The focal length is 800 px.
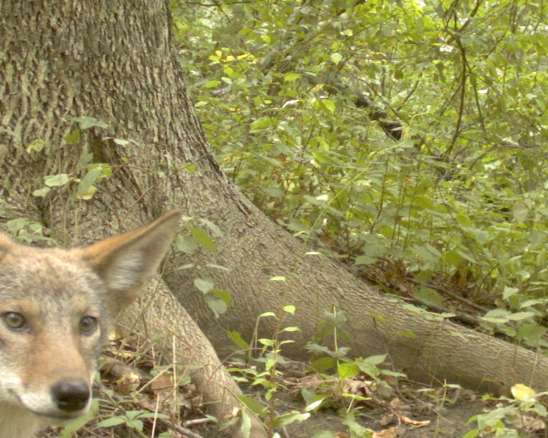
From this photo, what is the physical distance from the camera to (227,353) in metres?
5.76

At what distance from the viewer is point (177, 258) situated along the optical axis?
18.6ft

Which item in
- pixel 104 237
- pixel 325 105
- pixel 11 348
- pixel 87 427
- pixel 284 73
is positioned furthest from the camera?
pixel 284 73

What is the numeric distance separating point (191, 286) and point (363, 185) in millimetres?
1547

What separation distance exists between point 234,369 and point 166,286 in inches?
33.0

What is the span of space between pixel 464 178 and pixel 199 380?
5.10m

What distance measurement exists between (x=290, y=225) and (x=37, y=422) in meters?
2.61

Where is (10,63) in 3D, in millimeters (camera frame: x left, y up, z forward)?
(1732, 1022, 5127)

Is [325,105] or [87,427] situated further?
[325,105]

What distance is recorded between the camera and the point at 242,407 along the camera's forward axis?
457cm

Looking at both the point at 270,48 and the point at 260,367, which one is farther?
the point at 270,48

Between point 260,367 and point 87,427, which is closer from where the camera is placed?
point 87,427

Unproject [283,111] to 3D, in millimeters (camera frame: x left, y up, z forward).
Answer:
(-87, 1018, 7550)

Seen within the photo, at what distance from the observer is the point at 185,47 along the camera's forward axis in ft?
30.4

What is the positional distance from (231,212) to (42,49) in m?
1.84

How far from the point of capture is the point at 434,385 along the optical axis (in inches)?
247

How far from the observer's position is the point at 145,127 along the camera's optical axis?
560 centimetres

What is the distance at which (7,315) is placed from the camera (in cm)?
311

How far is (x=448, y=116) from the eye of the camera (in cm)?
912

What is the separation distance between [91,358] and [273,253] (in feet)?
9.76

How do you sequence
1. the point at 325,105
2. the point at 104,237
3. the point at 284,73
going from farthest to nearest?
1. the point at 284,73
2. the point at 325,105
3. the point at 104,237

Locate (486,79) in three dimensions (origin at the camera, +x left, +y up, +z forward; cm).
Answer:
(-211, 140, 812)

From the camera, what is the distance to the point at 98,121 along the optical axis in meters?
4.97
